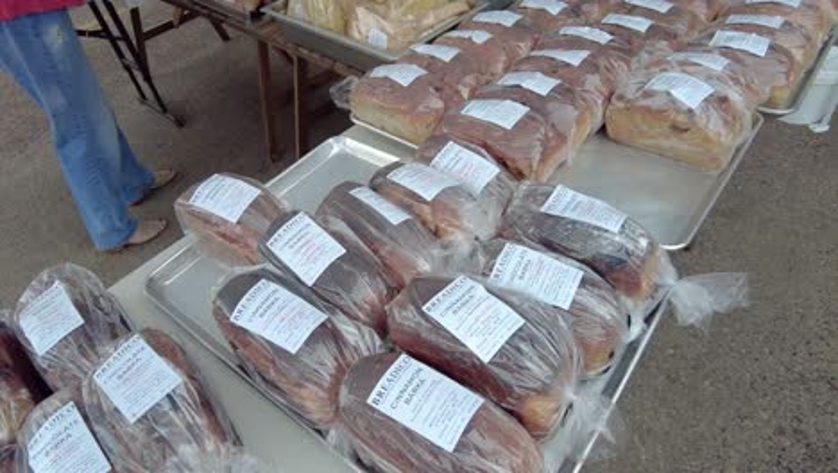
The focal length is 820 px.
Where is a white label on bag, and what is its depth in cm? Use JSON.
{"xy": [425, 402], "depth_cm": 73.3}
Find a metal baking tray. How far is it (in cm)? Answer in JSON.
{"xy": [629, 183], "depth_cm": 111.9}
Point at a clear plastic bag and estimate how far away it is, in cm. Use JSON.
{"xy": [491, 344], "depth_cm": 76.6}
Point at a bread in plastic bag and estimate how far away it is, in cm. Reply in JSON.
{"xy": [618, 253], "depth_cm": 89.0}
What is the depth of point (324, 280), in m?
0.84
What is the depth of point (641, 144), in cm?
116.4
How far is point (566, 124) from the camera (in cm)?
110.4
